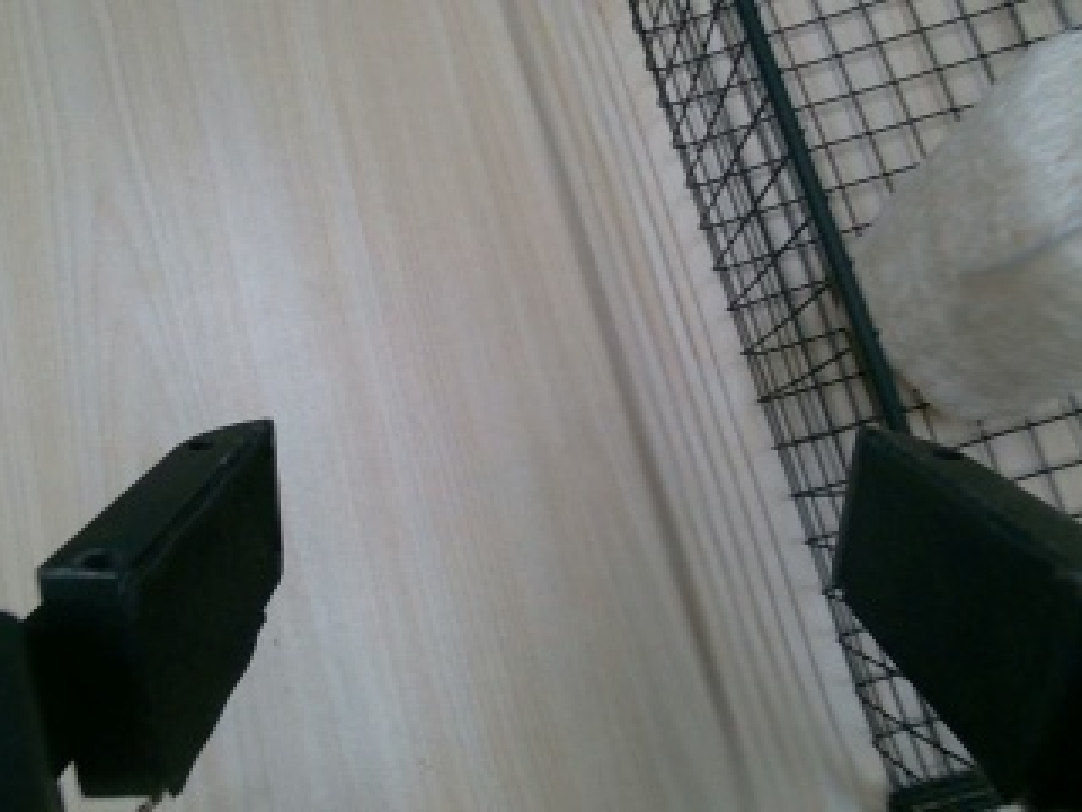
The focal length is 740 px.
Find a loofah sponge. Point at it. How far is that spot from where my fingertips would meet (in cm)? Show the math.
Where the fingertips would meet: pixel (543, 448), depth ≈ 11.2 cm
Loofah sponge: pixel (1032, 245), depth ≈ 12.5 cm
Forward = object depth − fingertip depth = 12.5 − 11.2 = 1.3 cm
Right of the fingertips ≈ 8.5 cm
Down from the fingertips ≈ -3.4 cm
Straight-line distance = √(forward² + right² + down²) = √(1.3² + 8.5² + (-3.4)²) = 9.2 cm
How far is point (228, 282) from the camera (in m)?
0.222
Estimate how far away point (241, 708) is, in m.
0.203
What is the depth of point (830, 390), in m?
0.203
